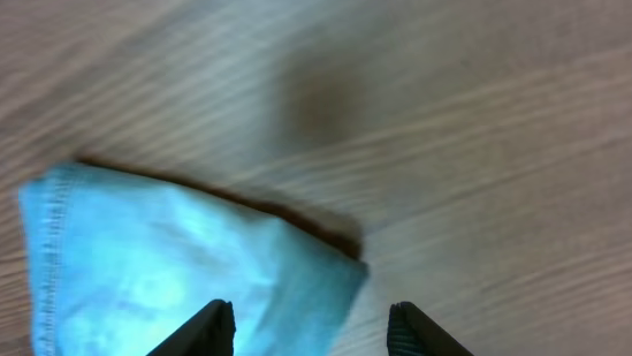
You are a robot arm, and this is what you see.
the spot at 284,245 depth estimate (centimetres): 25.9
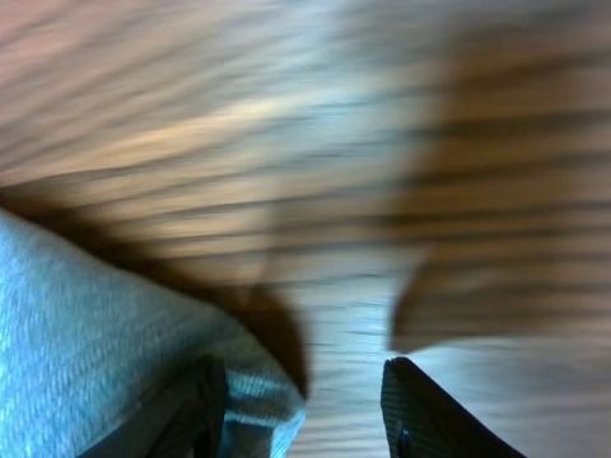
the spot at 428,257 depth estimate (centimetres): 9.4
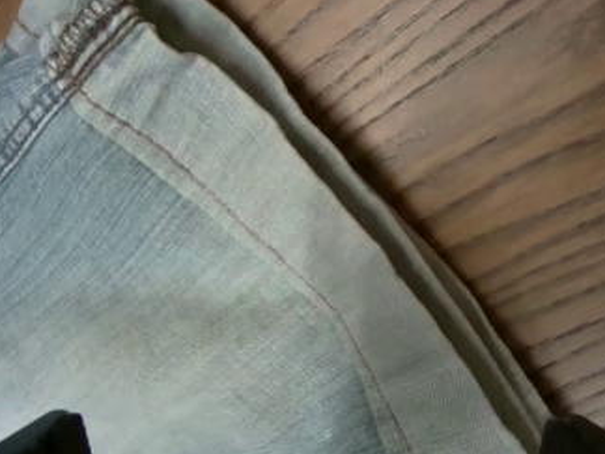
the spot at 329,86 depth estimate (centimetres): 16.4
